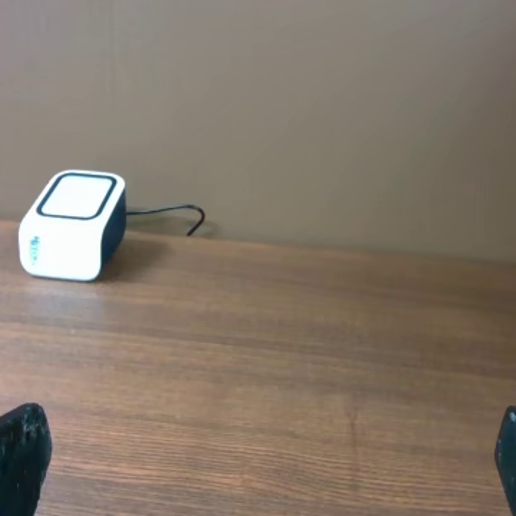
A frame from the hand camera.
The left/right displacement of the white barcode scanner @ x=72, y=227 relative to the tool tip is 21 centimetres left.
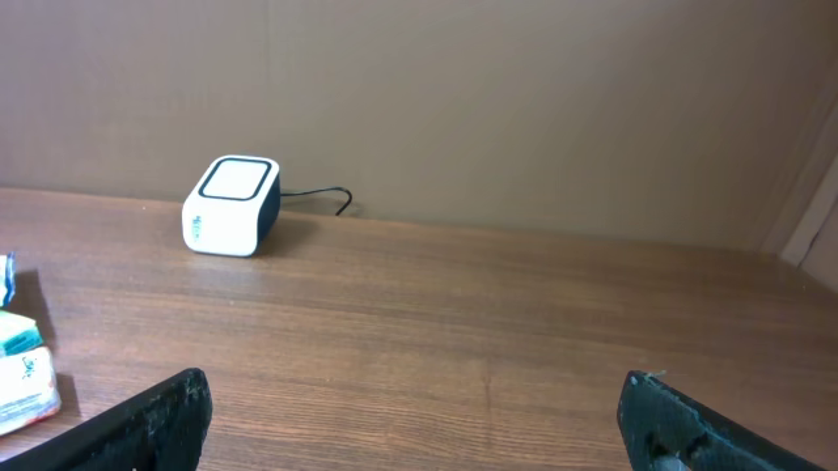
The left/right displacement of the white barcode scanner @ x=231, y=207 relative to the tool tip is 21 centimetres left.
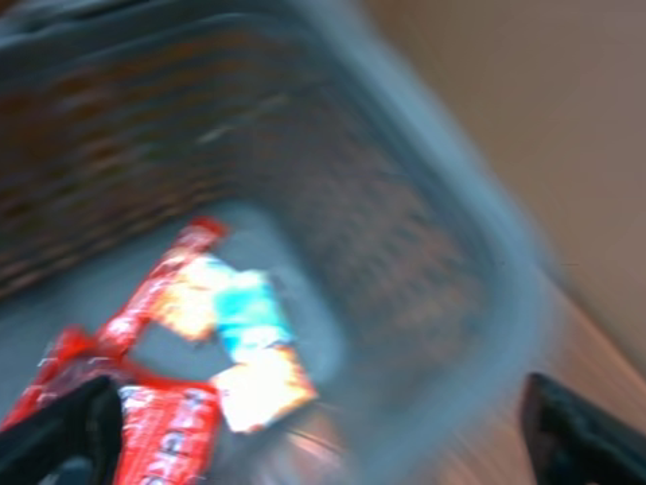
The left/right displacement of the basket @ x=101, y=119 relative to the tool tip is 15 centimetres left.
